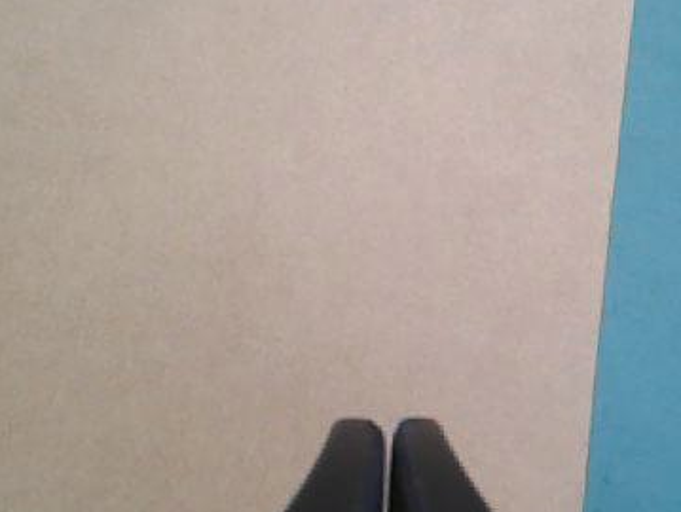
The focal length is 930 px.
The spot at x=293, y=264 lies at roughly 28.4 cm from the camera.
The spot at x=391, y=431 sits 28.0 cm from the camera.
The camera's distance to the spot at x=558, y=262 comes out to 28.4 cm.
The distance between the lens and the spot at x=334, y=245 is 28.4 cm.
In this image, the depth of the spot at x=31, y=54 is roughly 28.7 cm.
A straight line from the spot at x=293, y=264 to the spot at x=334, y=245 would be 1.4 cm long.
